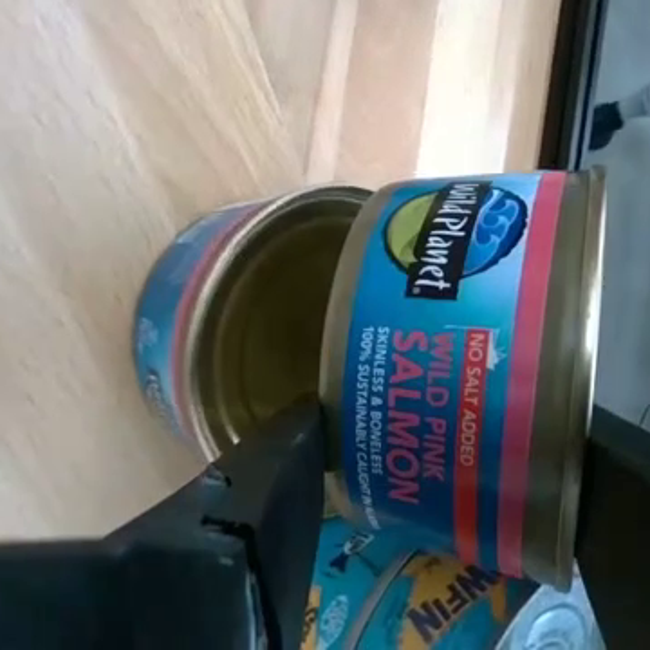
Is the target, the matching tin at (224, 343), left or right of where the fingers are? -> Going by the photo, left.
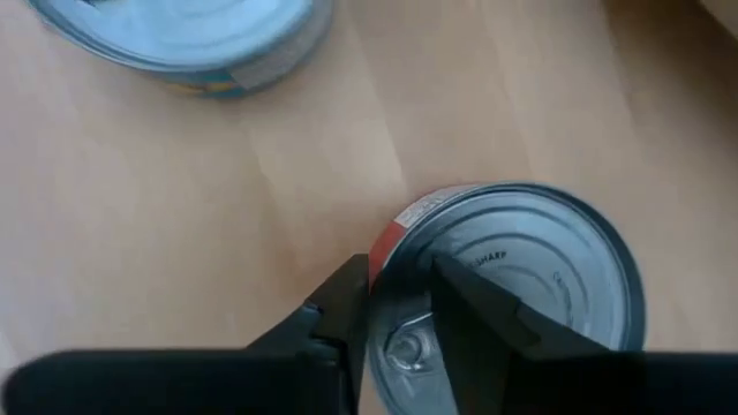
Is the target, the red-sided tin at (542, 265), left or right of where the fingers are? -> Going by the photo, right.
